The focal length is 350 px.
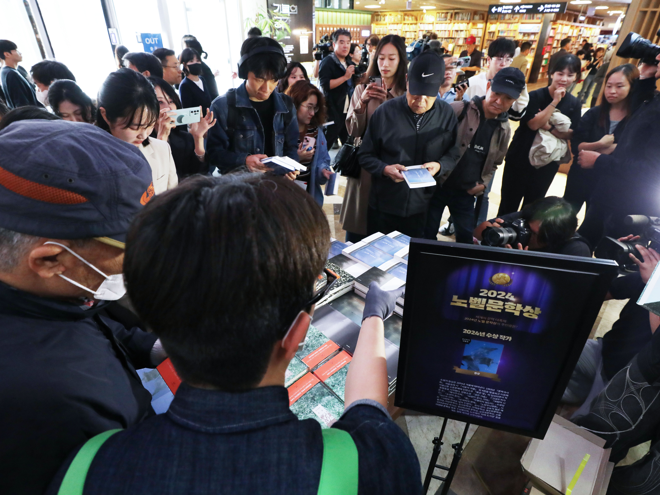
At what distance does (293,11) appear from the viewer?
874cm

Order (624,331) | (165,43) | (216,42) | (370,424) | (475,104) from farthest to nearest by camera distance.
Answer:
1. (216,42)
2. (165,43)
3. (475,104)
4. (624,331)
5. (370,424)

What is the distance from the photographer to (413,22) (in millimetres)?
16162

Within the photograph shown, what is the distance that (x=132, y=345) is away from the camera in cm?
122

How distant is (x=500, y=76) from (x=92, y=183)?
271cm

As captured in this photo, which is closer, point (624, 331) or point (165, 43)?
point (624, 331)

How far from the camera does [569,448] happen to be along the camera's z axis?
1353 millimetres

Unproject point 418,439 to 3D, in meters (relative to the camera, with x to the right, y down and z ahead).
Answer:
(0.48, 1.04, 1.89)

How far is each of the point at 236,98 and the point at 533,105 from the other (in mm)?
2544

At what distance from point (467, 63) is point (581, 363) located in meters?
5.41

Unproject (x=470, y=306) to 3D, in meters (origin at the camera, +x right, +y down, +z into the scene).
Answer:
(0.34, 0.14, 0.84)

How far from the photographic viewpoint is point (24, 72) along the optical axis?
176 inches

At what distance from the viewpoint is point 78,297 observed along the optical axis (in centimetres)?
81

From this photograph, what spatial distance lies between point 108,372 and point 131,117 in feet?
4.48

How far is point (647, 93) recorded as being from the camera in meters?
2.76

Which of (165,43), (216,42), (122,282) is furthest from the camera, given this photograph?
(216,42)

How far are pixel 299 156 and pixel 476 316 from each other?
2.40 metres

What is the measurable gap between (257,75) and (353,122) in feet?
3.32

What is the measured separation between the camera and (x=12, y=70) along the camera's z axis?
4.07 metres

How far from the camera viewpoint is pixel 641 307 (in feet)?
5.98

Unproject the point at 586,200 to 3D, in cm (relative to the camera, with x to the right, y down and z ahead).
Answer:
(234, -43, 319)

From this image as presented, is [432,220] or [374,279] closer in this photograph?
[374,279]

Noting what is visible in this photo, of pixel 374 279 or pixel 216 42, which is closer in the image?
pixel 374 279
